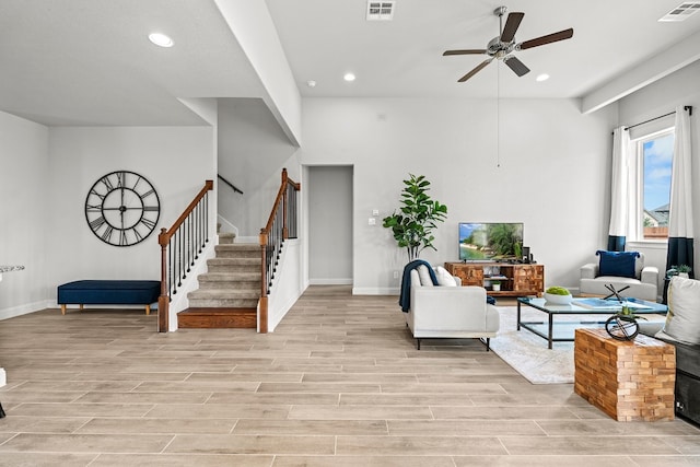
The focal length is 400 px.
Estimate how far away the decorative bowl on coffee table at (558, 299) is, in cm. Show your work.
Endpoints: (544, 296), (572, 298)
Physical span ≈ 30.3 cm
Span in pixels = sqrt((572 - 544)^2 + (298 - 296)^2) = 28 px
Depth = focal length * physical span / span in pixels = 400 * 30.3 / 28 = 432.9 cm
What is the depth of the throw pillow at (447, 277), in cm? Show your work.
Endpoints: (439, 265), (450, 286)
Physical span ≈ 26.1 cm
Span in pixels = sqrt((450 - 439)^2 + (286 - 265)^2) = 24 px
Depth = focal length * physical span / span in pixels = 400 * 26.1 / 24 = 435.0 cm
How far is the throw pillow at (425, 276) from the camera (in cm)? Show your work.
Endpoints: (420, 265), (428, 286)
Physical span ≈ 23.0 cm
Span in pixels = sqrt((428 - 420)^2 + (286 - 265)^2) = 22 px
Depth = focal length * physical span / span in pixels = 400 * 23.0 / 22 = 418.2 cm
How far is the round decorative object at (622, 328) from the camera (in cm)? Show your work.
Endpoints: (604, 327), (639, 327)
Physical span ≈ 22.6 cm
Span in pixels = 639 - 604 = 35 px
Depth = focal length * physical span / span in pixels = 400 * 22.6 / 35 = 258.3 cm
